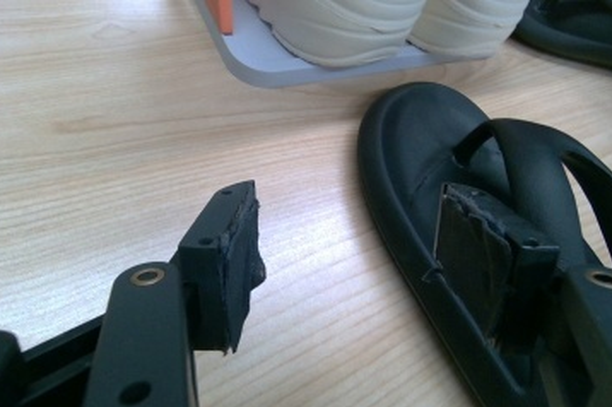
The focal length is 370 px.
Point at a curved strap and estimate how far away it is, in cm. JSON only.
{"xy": [539, 149], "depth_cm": 17.1}
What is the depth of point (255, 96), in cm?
21.1
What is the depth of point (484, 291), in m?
0.082
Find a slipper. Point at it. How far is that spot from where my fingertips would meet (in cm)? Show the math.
Where the fingertips would meet: at (344, 211), depth ≈ 11.2 cm
Slipper: at (440, 154), depth ≈ 21.4 cm
Ahead = object depth − fingertip depth = 21.4 − 11.2 = 10.2 cm
Right of the fingertips ≈ 6.4 cm
Down from the fingertips ≈ -3.1 cm
Total distance = √(ahead² + right² + down²) = √(10.2² + 6.4² + (-3.1)²) = 12.4 cm
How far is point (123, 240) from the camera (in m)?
0.154
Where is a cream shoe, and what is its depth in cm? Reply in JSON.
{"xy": [342, 33], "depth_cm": 19.8}
